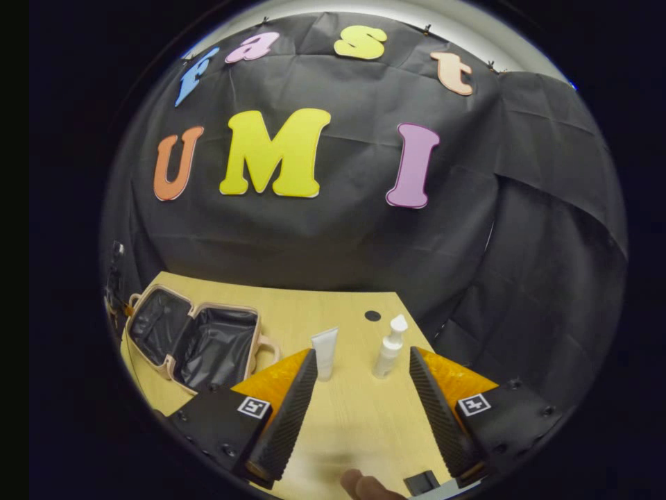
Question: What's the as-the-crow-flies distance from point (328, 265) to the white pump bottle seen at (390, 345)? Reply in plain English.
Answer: Measured point to point, point (328, 265) and the white pump bottle seen at (390, 345) are 45.4 cm apart.

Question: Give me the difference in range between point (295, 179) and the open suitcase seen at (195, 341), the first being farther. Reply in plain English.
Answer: Point (295, 179) is farther from the camera than the open suitcase seen at (195, 341) by 21.3 cm.

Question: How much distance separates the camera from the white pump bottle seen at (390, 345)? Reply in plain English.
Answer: Along the camera's viewing axis, the white pump bottle seen at (390, 345) is 41.1 cm out.

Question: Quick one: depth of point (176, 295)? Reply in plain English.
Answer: Seen from the camera, point (176, 295) lies at a depth of 55.4 cm.

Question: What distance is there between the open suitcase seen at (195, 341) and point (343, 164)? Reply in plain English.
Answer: The segment joining the open suitcase seen at (195, 341) and point (343, 164) has a length of 72.7 cm.

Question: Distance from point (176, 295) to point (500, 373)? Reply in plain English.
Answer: The distance from point (500, 373) to point (176, 295) is 133.8 cm.

